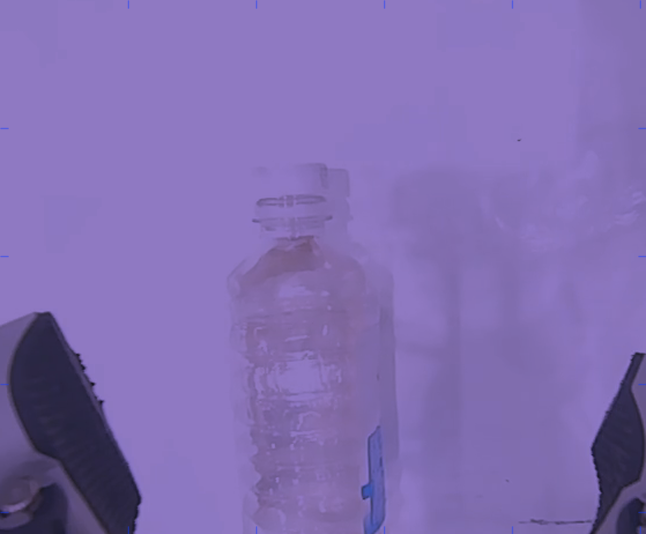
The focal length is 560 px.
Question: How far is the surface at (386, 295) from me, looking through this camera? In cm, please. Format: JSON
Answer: {"estimate_cm": 25.7}

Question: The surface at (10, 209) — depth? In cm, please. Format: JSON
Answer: {"estimate_cm": 27.0}

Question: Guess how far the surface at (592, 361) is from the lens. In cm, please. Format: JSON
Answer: {"estimate_cm": 25.1}

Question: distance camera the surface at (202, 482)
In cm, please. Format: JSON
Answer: {"estimate_cm": 28.2}

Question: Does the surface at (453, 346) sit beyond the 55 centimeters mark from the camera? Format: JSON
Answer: {"estimate": false}

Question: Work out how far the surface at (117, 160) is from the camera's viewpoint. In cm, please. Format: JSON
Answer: {"estimate_cm": 26.2}

